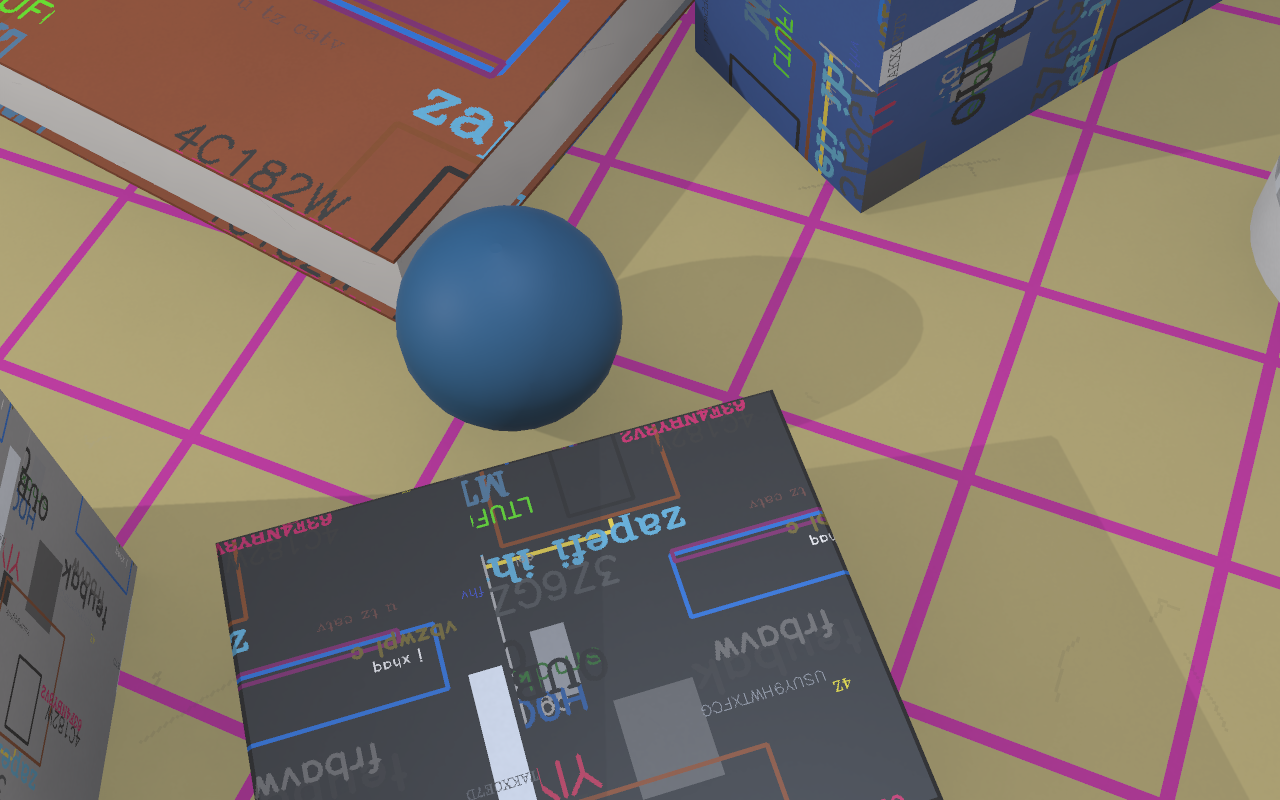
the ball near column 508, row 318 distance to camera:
234 mm.
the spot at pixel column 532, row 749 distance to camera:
202 mm.
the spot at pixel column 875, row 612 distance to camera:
242 mm.
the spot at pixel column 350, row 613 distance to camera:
214 mm.
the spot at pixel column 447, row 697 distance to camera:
207 mm.
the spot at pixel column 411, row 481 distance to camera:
259 mm.
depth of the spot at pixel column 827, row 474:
257 mm.
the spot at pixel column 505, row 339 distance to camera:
234 mm.
